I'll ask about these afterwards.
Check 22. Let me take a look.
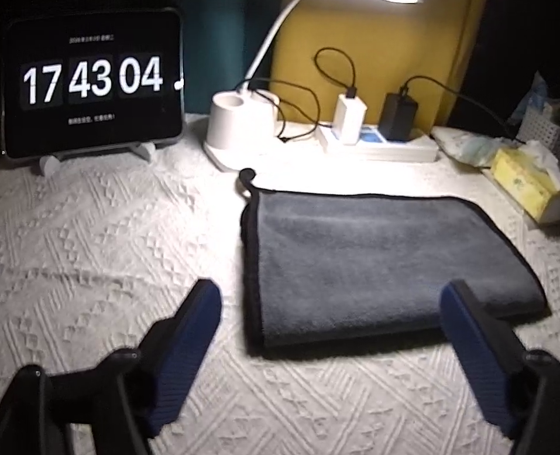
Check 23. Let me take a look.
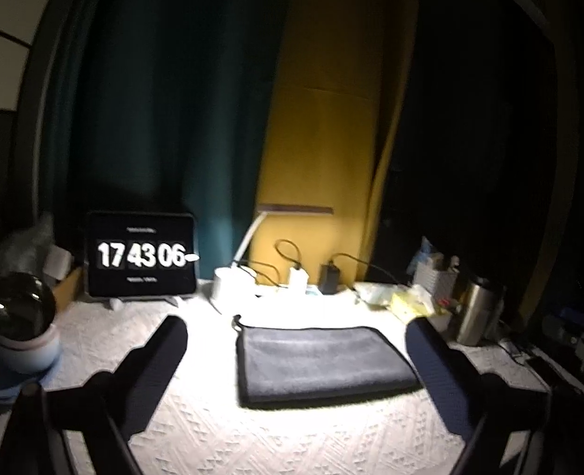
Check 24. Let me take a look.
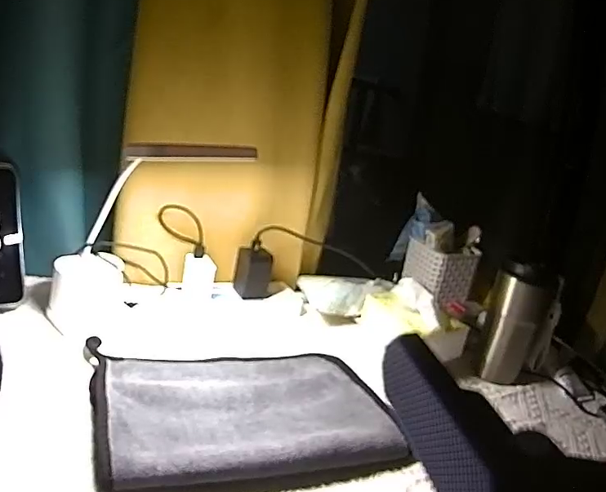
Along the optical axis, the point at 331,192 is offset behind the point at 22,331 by 9.6 inches.
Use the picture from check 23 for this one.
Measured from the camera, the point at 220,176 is 24.2 inches away.
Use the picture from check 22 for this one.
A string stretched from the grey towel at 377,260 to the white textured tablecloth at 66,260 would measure 11.6 inches.
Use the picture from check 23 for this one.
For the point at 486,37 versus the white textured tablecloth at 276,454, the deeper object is the point at 486,37.
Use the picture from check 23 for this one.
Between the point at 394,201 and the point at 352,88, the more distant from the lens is the point at 394,201.
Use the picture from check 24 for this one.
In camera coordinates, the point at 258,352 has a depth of 24.9 inches.
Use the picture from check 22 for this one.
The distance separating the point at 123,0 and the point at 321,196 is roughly 15.3 inches.
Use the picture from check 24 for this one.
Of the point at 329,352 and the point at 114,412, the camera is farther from the point at 329,352.
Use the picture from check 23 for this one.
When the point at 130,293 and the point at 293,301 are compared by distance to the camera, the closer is the point at 130,293.
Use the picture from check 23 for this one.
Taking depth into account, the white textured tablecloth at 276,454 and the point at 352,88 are 26.8 inches apart.
